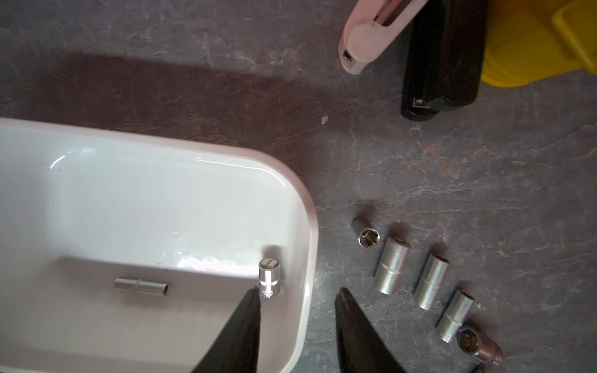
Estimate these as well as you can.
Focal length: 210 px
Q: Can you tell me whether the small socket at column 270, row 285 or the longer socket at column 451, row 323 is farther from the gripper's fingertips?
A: longer socket
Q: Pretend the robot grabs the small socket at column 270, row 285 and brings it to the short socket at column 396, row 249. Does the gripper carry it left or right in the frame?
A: right
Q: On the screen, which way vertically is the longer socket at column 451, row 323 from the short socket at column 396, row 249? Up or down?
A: down
